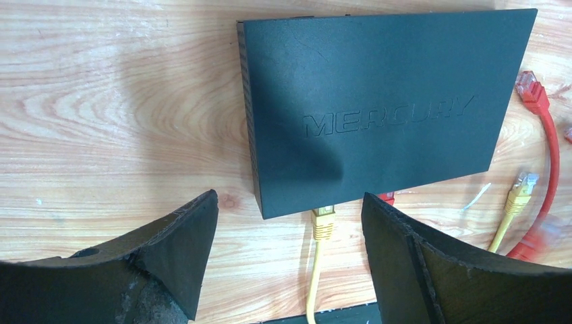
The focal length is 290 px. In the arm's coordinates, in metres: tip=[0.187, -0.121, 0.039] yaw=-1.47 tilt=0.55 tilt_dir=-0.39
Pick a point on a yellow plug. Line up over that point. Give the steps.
Yellow plug: pixel (519, 197)
Where the gripper would land: (284, 191)
Offset right in the picture ≈ 0.215 m
Offset up in the picture ≈ -0.045 m
Picture right, in the arm's axes = (cos(yaw), sin(yaw)) = (cos(-1.47), sin(-1.47)) = (0.101, -0.995)
Picture up, in the arm's axes = (-sin(yaw), cos(yaw)) = (0.995, 0.101)
Move = offset right × picture right + offset up × picture up = 0.215 × (0.101, -0.995) + (-0.045) × (0.995, 0.101) = (-0.023, -0.218) m
New position = tip + move = (0.187, -0.121) + (-0.023, -0.218) = (0.164, -0.339) m
Length of the move = √((-0.023)² + (-0.218)²) = 0.219 m
Lined up already (within 0.02 m)? 0.219 ≥ 0.02, so no
